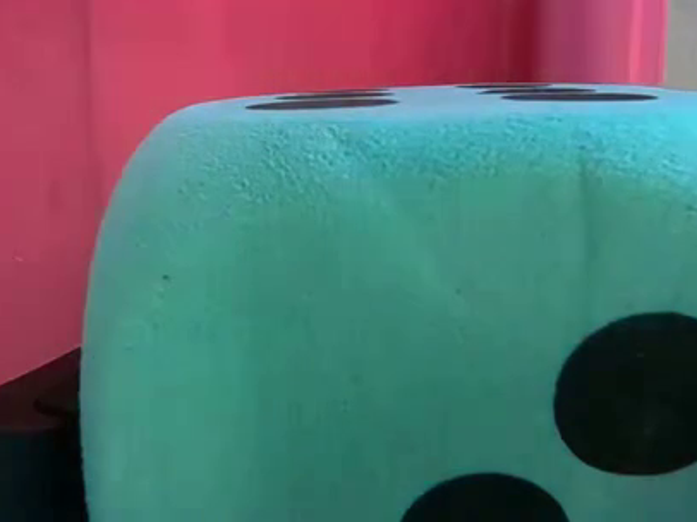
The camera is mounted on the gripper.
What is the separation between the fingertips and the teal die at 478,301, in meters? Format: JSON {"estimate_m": 0.058}
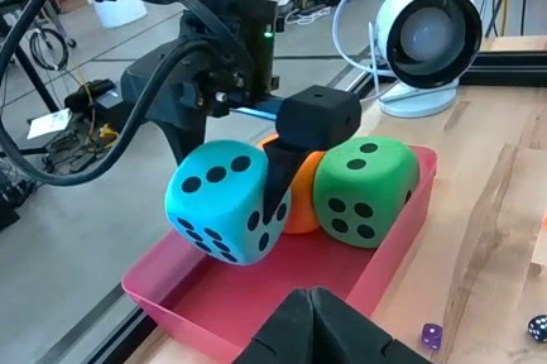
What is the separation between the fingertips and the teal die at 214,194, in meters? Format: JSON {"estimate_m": 0.203}
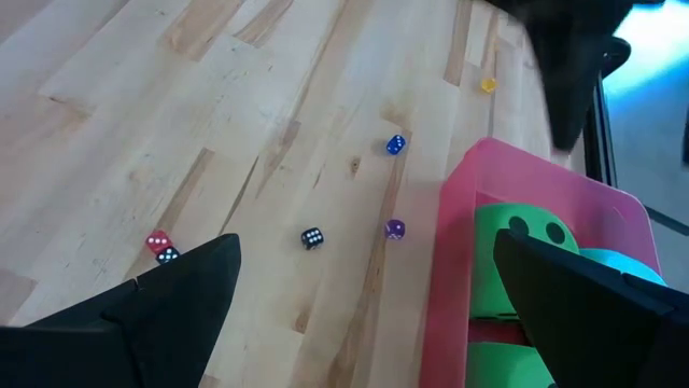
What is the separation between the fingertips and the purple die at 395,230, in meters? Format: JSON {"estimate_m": 0.198}
